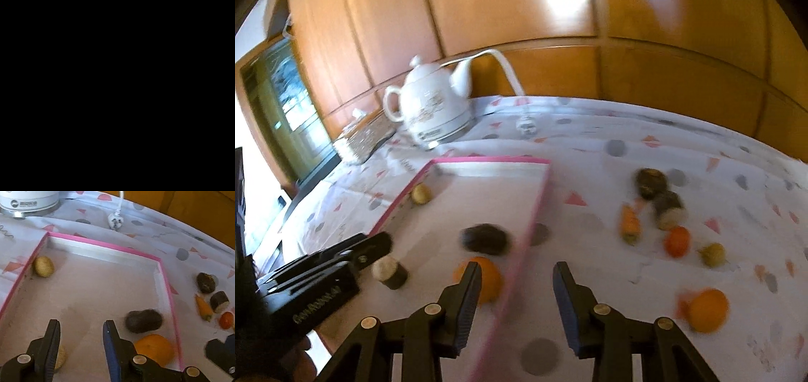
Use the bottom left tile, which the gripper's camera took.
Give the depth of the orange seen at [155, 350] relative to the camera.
It's about 16.5 cm away.
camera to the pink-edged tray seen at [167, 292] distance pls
23.7 cm, roughly.
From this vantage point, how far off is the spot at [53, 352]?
Its depth is about 8.5 cm.
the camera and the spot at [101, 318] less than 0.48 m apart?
Yes.
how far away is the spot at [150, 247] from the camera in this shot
About 33.2 cm.
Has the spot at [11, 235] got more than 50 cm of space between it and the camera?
No.
